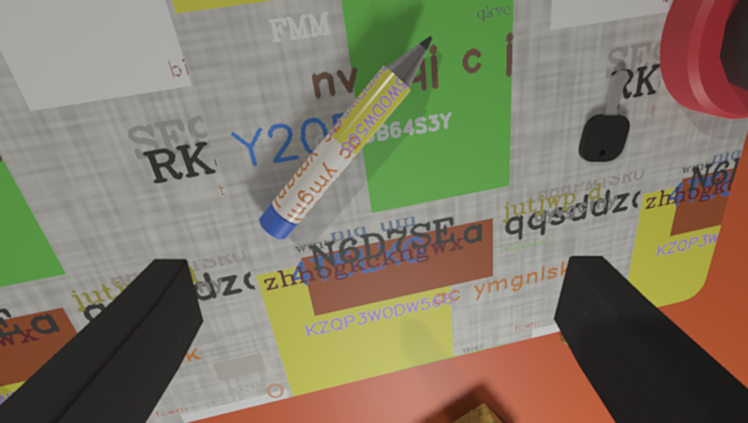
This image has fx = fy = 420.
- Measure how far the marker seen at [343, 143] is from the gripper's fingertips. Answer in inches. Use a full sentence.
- The separation between the fingertips and the marker seen at [343, 143] measures 3.7 inches.
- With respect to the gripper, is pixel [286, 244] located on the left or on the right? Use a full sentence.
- Aligning the TCP with pixel [286, 244] requires a shift to the left.
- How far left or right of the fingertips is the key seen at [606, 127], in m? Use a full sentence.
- The lateral shift required before the jaws line up with the key seen at [606, 127] is 0.123 metres right.
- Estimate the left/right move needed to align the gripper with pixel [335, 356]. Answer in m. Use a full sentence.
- Relative to the jaws, the side-to-side position of pixel [335, 356] is 0.025 metres left.
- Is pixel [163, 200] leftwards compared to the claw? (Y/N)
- Y
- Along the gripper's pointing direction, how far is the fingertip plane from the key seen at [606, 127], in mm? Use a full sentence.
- In the pointing direction, the distance still to close between the jaws and the key seen at [606, 127] is 132 millimetres.
